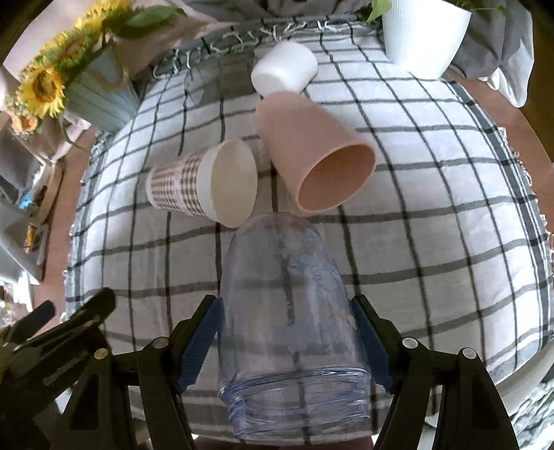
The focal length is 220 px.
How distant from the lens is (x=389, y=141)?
20.8cm

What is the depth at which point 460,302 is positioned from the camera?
14.0cm

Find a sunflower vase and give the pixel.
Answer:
(96, 96)

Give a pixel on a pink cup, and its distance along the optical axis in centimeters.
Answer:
(314, 150), 13.6 centimeters

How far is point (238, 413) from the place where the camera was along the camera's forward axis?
6.5 centimetres

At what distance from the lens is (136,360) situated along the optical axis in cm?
6.3

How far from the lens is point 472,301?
0.447ft

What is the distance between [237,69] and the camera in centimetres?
23.6

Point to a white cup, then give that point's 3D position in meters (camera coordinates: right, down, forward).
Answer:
(285, 69), at (0.008, -0.176, 0.206)

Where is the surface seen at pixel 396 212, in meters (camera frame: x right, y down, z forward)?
(0.107, -0.013, 0.181)

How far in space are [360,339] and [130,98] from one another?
0.491 meters

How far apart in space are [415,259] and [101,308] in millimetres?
250

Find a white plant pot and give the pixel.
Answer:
(423,30)

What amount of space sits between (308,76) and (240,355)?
285 mm

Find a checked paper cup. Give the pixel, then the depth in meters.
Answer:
(205, 184), 0.150 meters

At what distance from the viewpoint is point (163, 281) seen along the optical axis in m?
0.201

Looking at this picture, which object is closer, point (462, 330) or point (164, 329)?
point (462, 330)

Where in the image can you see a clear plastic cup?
(287, 309)

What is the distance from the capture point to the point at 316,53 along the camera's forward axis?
0.292 meters

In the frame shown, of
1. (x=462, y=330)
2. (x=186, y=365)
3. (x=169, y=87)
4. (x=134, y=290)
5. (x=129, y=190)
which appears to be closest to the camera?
(x=186, y=365)

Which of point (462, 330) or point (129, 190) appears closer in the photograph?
point (462, 330)

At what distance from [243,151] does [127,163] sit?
22.5 centimetres

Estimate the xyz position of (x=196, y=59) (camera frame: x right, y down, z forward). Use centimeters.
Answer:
(-16.6, -34.2, 34.3)
